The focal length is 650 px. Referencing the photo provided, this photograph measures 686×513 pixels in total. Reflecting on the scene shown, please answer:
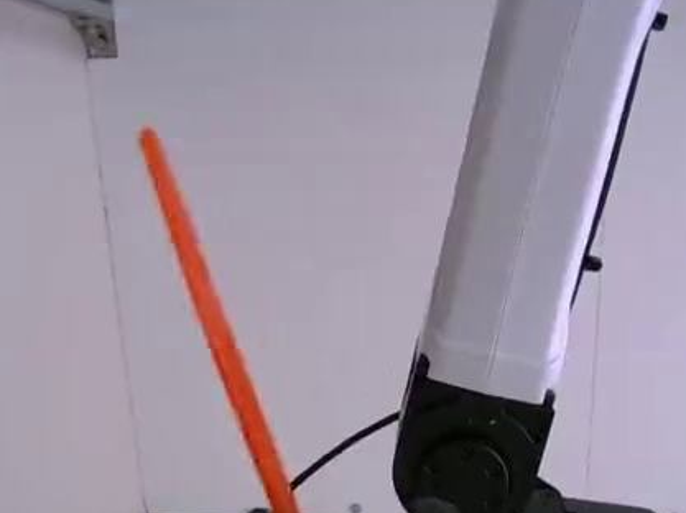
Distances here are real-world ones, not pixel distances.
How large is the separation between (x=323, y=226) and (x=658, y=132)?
1.256 ft

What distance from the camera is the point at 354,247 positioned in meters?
0.772

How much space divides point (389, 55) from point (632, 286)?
0.380m

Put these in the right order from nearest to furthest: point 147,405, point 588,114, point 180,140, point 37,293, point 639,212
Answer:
point 588,114 → point 37,293 → point 639,212 → point 180,140 → point 147,405

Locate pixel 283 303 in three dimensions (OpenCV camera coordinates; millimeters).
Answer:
(-73, 59, 797)

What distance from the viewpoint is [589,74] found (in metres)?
0.232

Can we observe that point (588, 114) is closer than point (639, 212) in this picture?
Yes

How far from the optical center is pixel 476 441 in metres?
0.247

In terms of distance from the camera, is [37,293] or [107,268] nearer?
[37,293]

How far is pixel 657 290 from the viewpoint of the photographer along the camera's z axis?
2.402 feet

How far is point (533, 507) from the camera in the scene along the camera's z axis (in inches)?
11.15

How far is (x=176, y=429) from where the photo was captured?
2.789ft

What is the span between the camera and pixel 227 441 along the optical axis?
33.27 inches

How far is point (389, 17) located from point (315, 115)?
13.2cm

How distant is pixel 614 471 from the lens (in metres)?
0.783

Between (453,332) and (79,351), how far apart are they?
1.970 feet

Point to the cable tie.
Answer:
(224,344)

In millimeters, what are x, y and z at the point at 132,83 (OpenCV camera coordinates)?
(-246, -202, 768)
